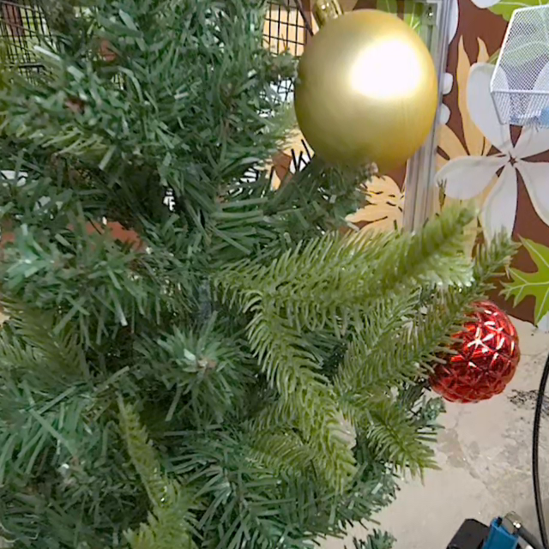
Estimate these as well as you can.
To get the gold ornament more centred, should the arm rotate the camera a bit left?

no

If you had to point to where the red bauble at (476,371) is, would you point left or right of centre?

right

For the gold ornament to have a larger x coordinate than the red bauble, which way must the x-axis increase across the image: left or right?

left

